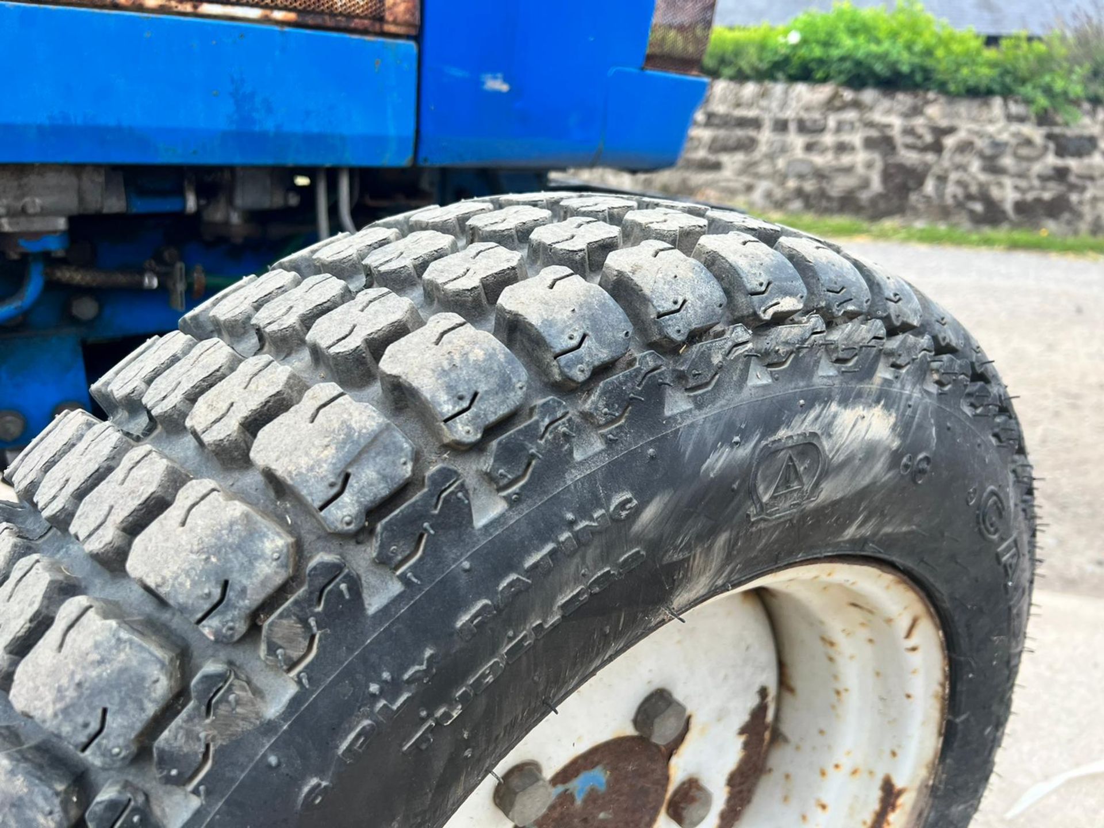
Prompt: How far is the tire tread block seen at 96,681 from me, looking through this camera in centimetres? Return JSON.
Response: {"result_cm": 48.1}

Prompt: If I'm looking through this camera, how far away is the spot at pixel 953,446 in centimetres? Return JSON.
Response: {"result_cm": 61.4}

Prompt: The spot at pixel 835,669 vs the spot at pixel 506,674, which is nearer the lens? Return JSON.
Response: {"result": "spot at pixel 506,674"}

Prompt: Can you tell if the spot at pixel 314,18 is more than 87 centimeters away from the camera? Return JSON.
Response: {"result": false}

